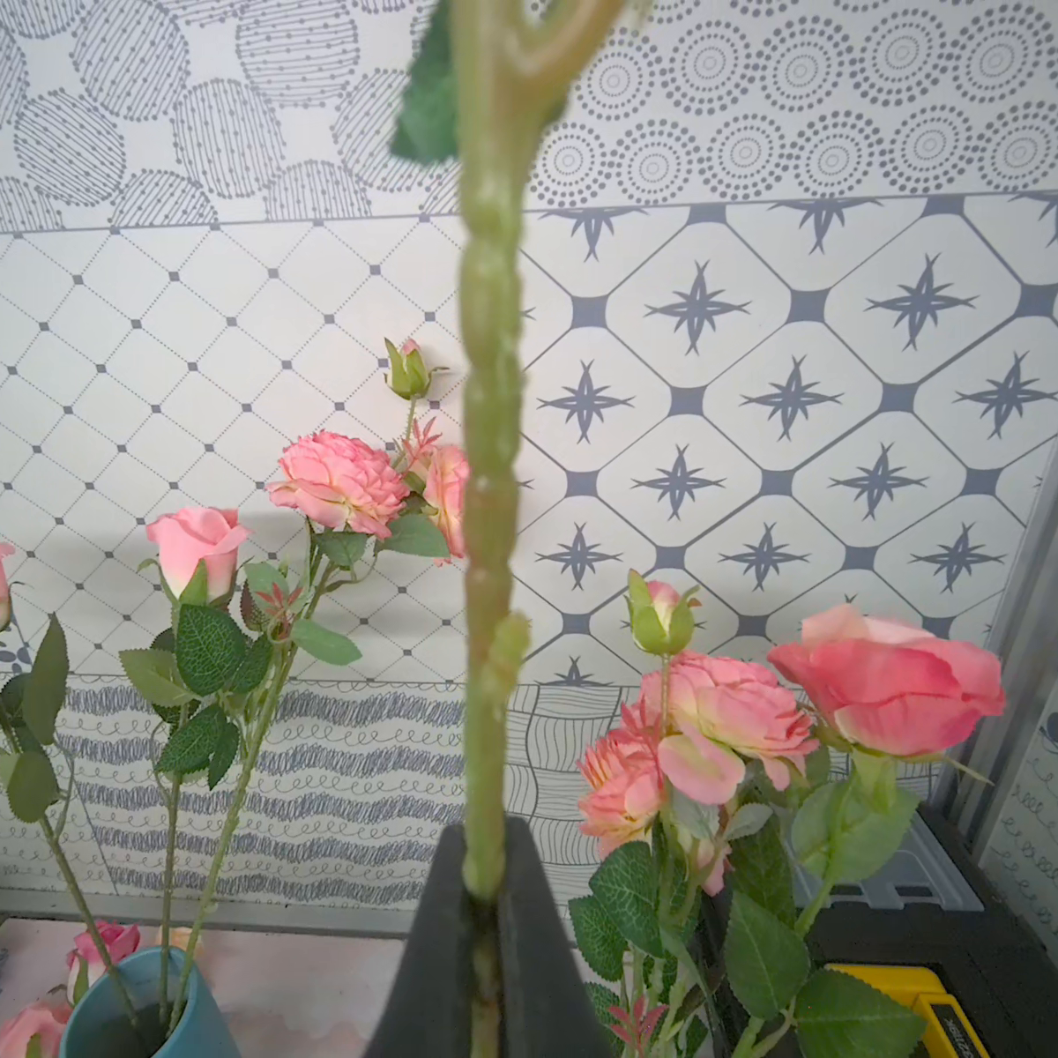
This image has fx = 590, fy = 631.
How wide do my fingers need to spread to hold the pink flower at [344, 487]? around 4.7cm
